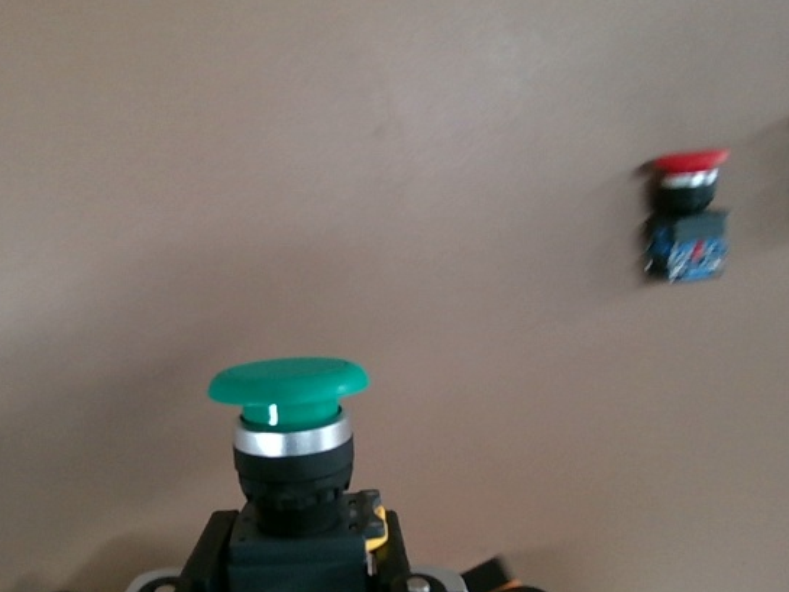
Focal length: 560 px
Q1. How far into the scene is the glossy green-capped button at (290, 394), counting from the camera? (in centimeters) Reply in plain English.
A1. From the lens, the glossy green-capped button at (290, 394) is about 12.5 centimeters away.

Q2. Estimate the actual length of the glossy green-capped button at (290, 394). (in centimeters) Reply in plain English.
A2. The physical length of the glossy green-capped button at (290, 394) comes to roughly 3.3 centimeters.

